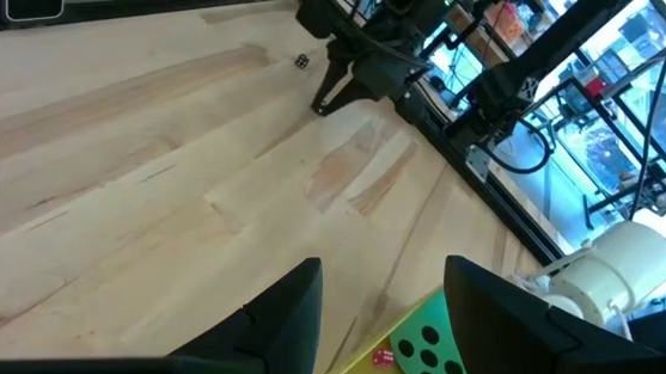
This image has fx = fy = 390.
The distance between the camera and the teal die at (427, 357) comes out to 33.7 cm.
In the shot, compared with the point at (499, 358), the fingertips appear higher.
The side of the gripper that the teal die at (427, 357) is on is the right.
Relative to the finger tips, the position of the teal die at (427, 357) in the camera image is lower.
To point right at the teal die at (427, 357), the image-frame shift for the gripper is down.
